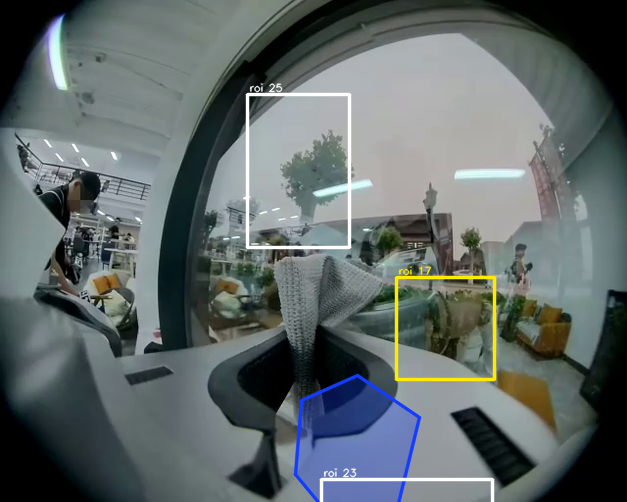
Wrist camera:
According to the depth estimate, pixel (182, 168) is 49cm from the camera.
